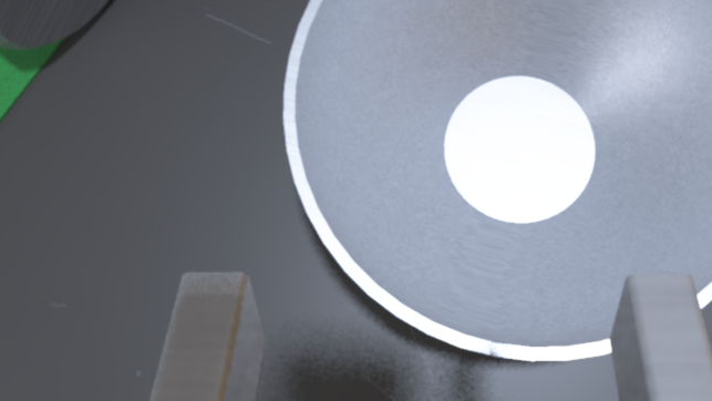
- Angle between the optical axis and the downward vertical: 11°
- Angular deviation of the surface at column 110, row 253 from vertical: 90°
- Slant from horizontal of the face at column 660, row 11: 56°
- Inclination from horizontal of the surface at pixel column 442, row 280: 55°
